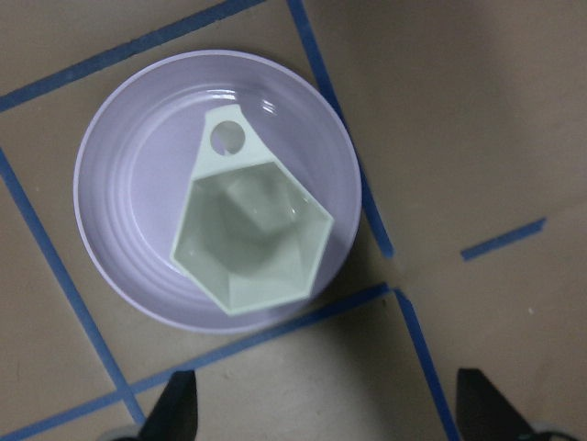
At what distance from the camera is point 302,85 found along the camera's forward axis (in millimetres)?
292

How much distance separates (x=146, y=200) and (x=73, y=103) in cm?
8.5

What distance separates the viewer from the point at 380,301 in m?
0.343

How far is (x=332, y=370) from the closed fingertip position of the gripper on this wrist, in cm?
20.3

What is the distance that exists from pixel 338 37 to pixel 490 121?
0.131 metres

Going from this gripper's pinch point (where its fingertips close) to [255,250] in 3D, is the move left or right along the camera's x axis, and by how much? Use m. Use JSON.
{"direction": "left", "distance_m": 0.043}

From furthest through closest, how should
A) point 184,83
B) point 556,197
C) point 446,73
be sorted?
1. point 556,197
2. point 446,73
3. point 184,83

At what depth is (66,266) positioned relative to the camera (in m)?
0.323

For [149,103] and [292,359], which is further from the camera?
[292,359]

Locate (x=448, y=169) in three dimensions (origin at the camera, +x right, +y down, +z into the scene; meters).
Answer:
(0.116, -0.039, 0.327)

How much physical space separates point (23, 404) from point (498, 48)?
46.3 cm

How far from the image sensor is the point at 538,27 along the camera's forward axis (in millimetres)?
312

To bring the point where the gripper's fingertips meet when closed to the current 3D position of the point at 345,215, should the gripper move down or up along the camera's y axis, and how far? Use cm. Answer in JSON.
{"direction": "up", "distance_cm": 6.2}

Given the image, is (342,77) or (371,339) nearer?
(342,77)

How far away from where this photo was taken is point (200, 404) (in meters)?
0.350

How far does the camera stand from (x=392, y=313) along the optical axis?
346mm

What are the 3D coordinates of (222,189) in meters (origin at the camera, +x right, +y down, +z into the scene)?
(-0.056, -0.022, 0.315)

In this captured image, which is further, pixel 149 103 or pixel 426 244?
pixel 426 244

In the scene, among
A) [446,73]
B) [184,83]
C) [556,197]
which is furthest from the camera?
[556,197]

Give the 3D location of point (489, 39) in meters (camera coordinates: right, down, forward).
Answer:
(0.141, -0.132, 0.312)

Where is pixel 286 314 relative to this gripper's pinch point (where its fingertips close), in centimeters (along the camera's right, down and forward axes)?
(-2.0, 1.2, 15.7)

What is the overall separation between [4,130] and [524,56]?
1.260ft

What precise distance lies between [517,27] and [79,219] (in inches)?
13.57

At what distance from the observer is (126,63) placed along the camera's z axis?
29.9cm

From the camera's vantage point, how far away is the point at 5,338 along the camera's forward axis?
330 mm

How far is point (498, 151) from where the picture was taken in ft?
1.073

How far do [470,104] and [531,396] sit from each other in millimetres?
256
